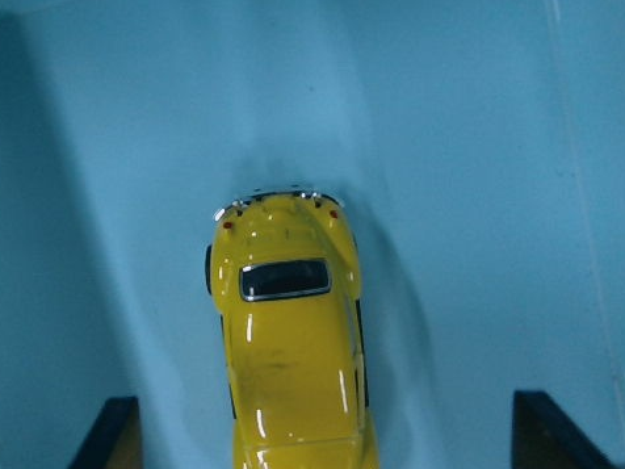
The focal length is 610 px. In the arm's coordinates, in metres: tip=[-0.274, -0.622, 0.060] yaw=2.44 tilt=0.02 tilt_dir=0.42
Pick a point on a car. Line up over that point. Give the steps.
Car: pixel (281, 260)
Where the gripper would land: (320, 391)
Offset right in the picture ≈ -0.010 m
Offset up in the picture ≈ 0.037 m
Picture right, in the arm's axes = (cos(yaw), sin(yaw)) = (cos(2.44), sin(2.44)) = (-0.764, 0.645)
Picture up, in the arm's axes = (-sin(yaw), cos(yaw)) = (-0.645, -0.764)
Move = offset right × picture right + offset up × picture up = -0.010 × (-0.764, 0.645) + 0.037 × (-0.645, -0.764) = (-0.016, -0.035) m
Goal = tip + move = (-0.274, -0.622) + (-0.016, -0.035) = (-0.290, -0.657) m
Length of the move = √((-0.016)² + (-0.035)²) = 0.038 m
Lined up already (within 0.02 m)? 0.038 ≥ 0.02, so no
